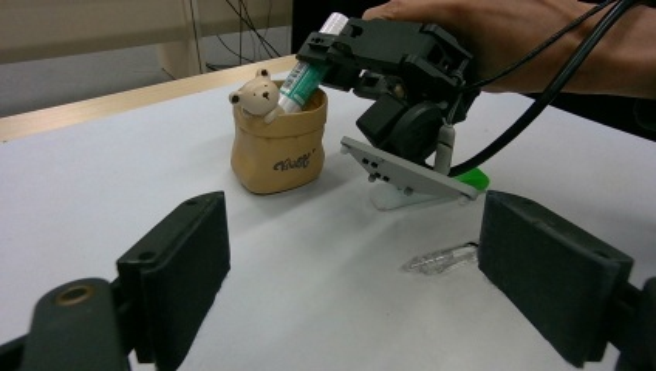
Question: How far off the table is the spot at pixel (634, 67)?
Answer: It's 14.3 centimeters up.

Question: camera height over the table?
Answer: It's 20.1 centimeters up.

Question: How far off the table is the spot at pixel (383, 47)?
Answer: Its height is 13.8 centimeters.

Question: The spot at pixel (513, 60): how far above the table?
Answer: Its height is 13.8 centimeters.

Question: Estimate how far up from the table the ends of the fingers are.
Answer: The drop is 12.3 centimeters.

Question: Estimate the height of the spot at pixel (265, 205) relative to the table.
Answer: It's 0.0 centimeters up.

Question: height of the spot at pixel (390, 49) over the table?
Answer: Its height is 13.9 centimeters.

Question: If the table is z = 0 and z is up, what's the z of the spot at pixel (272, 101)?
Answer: Its height is 9.0 centimeters.

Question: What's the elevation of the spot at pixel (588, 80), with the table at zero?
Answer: Its height is 13.1 centimeters.

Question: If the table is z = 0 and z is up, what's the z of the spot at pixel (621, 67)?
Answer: Its height is 14.2 centimeters.

